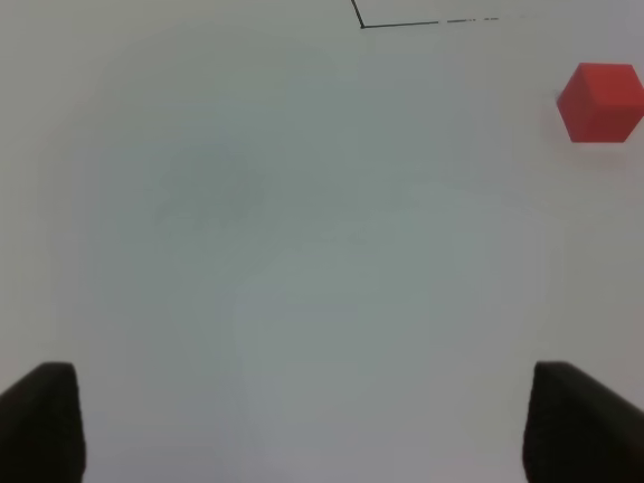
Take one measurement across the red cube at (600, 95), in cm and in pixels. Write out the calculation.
True size ≈ 4.4 cm
Endpoints: (600, 64), (600, 142)
Size in pixels = 142 - 64 = 78 px
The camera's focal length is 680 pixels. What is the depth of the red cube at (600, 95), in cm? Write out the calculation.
Depth = focal length * true size / size in pixels = 680 * 4.4 / 78 = 38.4 cm
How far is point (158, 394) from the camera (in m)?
0.290
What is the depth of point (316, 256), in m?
0.335
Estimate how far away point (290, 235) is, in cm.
34.1
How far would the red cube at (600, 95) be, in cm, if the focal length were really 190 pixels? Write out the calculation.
Depth = focal length * true size / size in pixels = 190 * 4.4 / 78 = 10.7 cm
